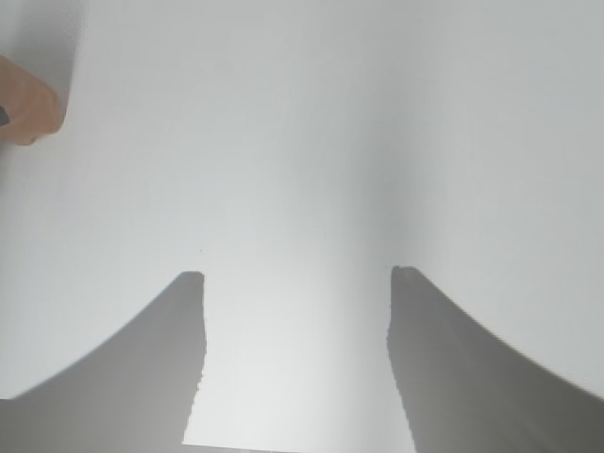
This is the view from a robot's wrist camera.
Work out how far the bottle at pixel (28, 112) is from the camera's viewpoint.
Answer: 15 inches
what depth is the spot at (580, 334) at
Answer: 16 inches
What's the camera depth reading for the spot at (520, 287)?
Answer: 16 inches
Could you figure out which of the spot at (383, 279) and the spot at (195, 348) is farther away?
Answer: the spot at (383, 279)
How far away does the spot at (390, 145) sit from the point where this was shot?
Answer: 17 inches
